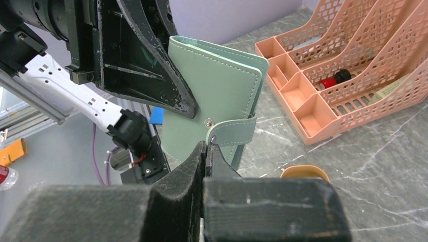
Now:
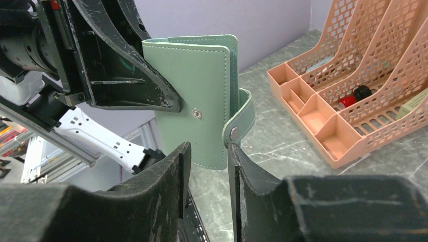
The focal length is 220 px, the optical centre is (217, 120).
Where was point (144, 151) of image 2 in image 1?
[121, 111]
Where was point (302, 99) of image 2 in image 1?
[285, 75]
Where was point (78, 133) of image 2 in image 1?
[48, 83]
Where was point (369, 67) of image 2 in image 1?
[353, 52]
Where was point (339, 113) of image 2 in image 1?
[319, 93]
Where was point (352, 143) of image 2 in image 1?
[326, 123]
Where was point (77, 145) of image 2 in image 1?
[44, 99]
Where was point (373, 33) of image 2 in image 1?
[362, 18]
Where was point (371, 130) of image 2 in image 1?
[344, 113]
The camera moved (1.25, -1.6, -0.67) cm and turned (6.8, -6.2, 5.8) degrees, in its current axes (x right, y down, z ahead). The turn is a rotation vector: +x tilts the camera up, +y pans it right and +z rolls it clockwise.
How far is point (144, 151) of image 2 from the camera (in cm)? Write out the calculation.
Same point in image 1: (121, 111)
Lens distortion: small
With the camera's turn undone = (121, 111) rotated by (-6.8, 6.2, -5.8) degrees = (149, 145)
Parallax in y = 145 - 151 = -6 px, too small to triangulate
Depth by eye ≈ 53.0 cm
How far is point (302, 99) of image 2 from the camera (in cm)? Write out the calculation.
Same point in image 1: (285, 75)
Lens distortion: small
With the camera's turn undone = (285, 75) rotated by (-6.8, 6.2, -5.8) degrees = (307, 92)
Parallax in y = 92 - 99 = -7 px, too small to triangulate
Depth by eye ≈ 65.4 cm
